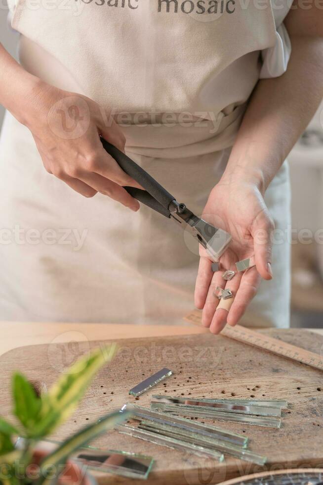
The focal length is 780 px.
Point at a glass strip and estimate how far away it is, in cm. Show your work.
Pixel: (104, 459)
Opposite edges: (16, 441), (150, 469)
Apparent span = √((150 - 16)² + (469 - 441)²) = 137 px
Actual span ≈ 12.5 cm
Depth = focal length · actual span / apparent span = 780 · 12.5 / 137 = 71.2 cm
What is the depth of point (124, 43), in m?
0.900
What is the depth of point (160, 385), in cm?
83.7
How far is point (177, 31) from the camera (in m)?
0.896
